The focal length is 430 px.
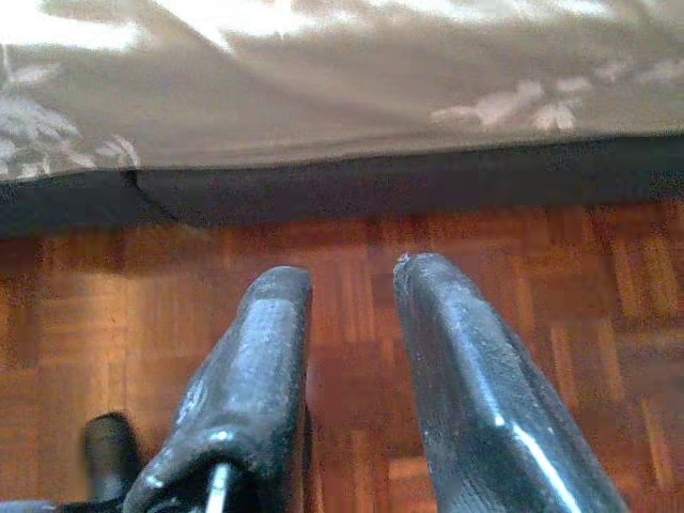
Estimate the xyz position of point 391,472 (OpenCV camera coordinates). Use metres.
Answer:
(0.075, 0.344, 0.656)

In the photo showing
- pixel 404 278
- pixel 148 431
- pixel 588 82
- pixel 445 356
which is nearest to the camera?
pixel 445 356

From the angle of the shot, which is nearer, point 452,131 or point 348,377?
point 452,131

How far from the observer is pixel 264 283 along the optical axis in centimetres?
8.0

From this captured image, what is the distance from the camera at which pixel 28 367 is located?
65.5 cm

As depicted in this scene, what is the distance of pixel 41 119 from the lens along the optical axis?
0.322m

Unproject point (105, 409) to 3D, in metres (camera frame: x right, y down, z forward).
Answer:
(-0.375, 0.245, 0.653)

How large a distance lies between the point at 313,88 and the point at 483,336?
293mm

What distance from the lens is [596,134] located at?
40.8 centimetres

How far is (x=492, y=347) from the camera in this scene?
6.2 centimetres

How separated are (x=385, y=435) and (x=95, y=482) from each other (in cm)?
42.8

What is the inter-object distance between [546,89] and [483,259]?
1.382ft

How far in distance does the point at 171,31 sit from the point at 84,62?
0.069 m

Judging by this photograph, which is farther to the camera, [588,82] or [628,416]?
[628,416]

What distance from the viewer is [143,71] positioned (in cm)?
29.2

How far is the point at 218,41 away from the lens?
27.8 centimetres

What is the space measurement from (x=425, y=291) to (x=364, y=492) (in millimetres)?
684

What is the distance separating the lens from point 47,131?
1.108 ft

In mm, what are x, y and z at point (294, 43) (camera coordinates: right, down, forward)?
(-33, -143, 283)

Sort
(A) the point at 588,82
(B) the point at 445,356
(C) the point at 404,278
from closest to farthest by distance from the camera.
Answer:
1. (B) the point at 445,356
2. (C) the point at 404,278
3. (A) the point at 588,82

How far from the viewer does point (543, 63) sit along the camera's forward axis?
1.026 feet

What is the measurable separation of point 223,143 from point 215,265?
351 mm

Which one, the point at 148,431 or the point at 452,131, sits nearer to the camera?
the point at 452,131
